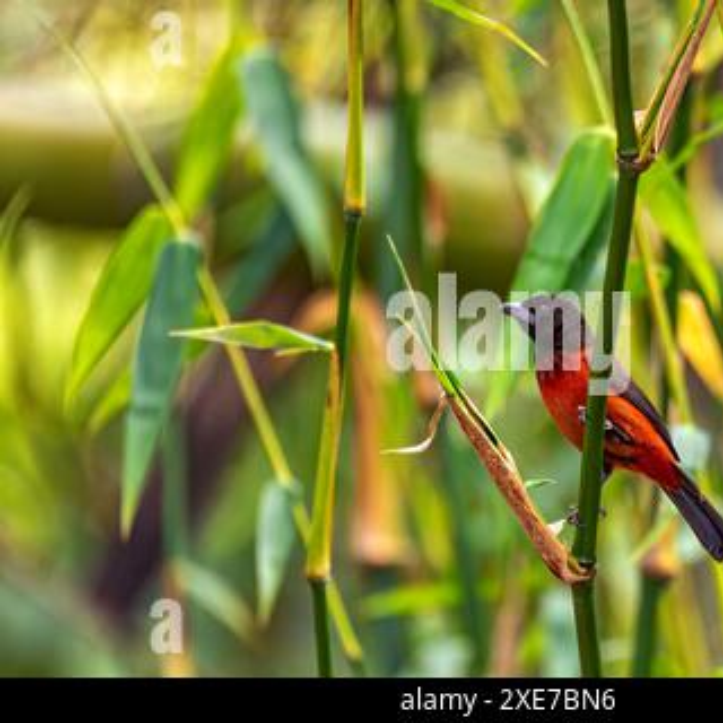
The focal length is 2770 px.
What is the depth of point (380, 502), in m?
1.657
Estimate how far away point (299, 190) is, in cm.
153.3
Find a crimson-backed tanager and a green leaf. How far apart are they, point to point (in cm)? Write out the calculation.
Crimson-backed tanager: at (624, 414), depth ≈ 132.4 cm
Green leaf: at (157, 367), depth ≈ 132.2 cm
Gap across the image ≈ 22.4 cm
Depth gap = 132.4 − 132.2 = 0.2 cm
Straight-line distance = √(gap across the image² + depth gap²) = √(22.4² + 0.2²) = 22.4 cm
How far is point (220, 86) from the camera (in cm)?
148.5
